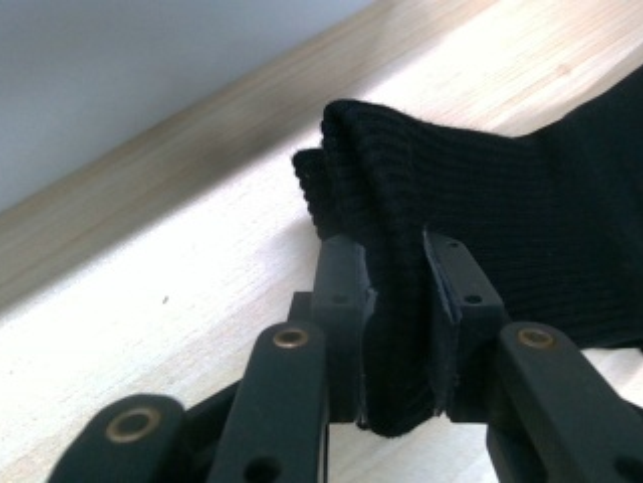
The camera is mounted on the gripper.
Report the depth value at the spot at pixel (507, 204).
14.6 cm.
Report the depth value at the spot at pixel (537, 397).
5.8 cm.
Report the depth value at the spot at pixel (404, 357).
9.2 cm.
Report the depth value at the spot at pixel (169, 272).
13.8 cm.
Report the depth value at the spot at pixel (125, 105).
13.8 cm.
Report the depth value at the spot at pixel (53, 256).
13.4 cm.
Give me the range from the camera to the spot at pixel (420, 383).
9.4 cm.
